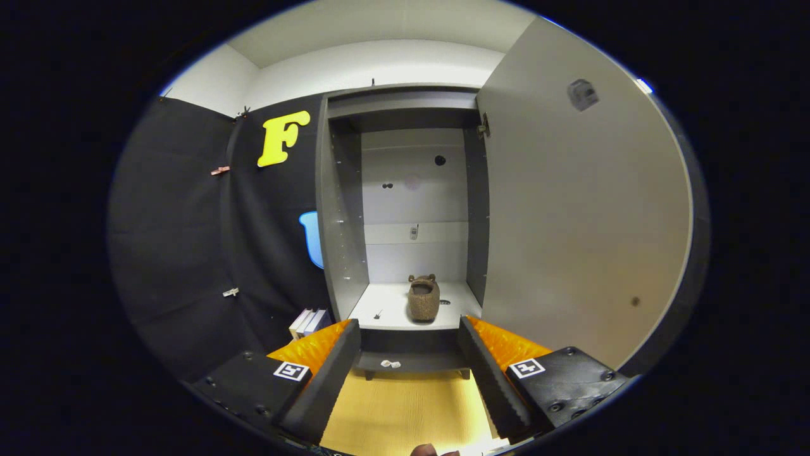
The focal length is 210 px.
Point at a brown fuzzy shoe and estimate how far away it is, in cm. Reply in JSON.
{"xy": [426, 296], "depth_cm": 45.7}
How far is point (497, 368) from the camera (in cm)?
7.6
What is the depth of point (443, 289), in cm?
64.5
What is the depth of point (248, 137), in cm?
66.7
